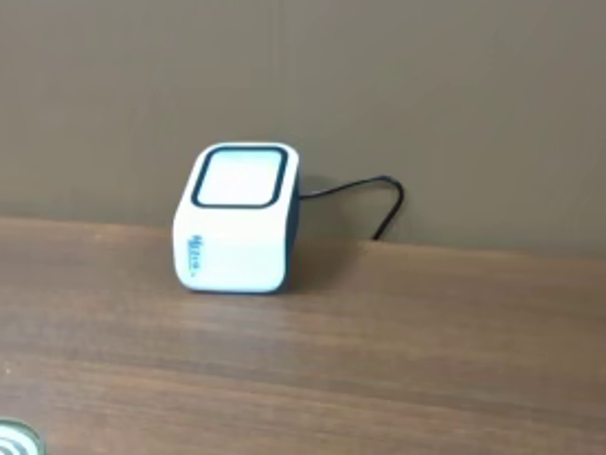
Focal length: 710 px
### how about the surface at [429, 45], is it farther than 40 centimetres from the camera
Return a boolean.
True

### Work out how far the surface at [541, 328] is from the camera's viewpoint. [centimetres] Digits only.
49.1

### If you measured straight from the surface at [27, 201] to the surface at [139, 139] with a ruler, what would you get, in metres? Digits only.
0.156

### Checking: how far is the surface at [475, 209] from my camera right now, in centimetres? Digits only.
62.5

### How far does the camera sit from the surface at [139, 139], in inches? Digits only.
27.1

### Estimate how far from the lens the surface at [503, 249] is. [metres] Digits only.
0.633

